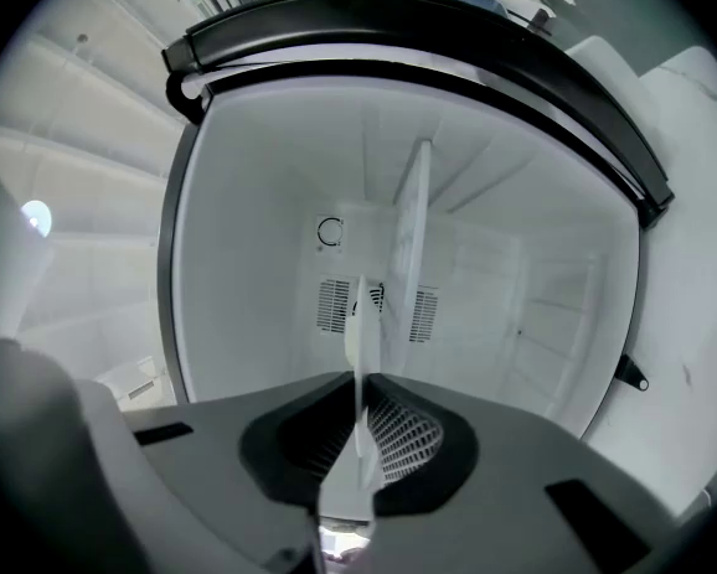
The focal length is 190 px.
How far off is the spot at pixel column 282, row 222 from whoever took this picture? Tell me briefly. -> Depth: 22.3 centimeters.
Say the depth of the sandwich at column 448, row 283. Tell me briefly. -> This photo doesn't show any sandwich.
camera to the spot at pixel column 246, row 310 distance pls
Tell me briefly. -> 17.9 centimeters or so.
